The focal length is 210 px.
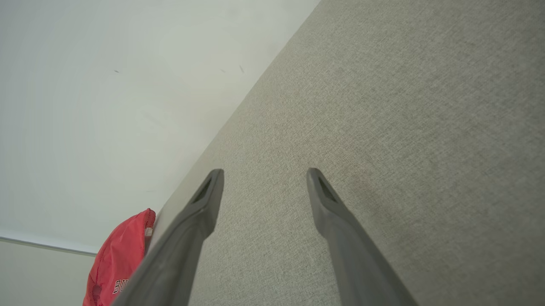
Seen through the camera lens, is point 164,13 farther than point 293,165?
Yes

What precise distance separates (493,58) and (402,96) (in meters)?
0.048

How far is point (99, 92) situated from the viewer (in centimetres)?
49.7

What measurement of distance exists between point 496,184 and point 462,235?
28 mm

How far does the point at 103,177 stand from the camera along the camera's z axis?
0.664 m

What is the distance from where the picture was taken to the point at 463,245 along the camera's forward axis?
0.303 feet

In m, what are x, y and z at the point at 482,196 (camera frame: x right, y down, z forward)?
(0.099, 0.021, 0.093)

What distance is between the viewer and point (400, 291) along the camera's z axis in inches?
2.02

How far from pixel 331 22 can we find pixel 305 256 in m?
0.257

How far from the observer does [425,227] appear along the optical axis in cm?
10.6

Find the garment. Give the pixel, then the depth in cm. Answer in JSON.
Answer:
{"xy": [119, 263], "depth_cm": 43.2}

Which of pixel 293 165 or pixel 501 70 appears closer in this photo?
pixel 501 70

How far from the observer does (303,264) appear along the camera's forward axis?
15.0 cm

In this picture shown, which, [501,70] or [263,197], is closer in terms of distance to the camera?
[501,70]

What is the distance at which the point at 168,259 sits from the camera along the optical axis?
0.061m

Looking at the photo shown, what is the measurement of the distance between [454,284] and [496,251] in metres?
0.023

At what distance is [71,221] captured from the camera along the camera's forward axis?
2.516ft

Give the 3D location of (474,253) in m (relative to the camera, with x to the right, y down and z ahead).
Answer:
(0.091, 0.046, 0.089)
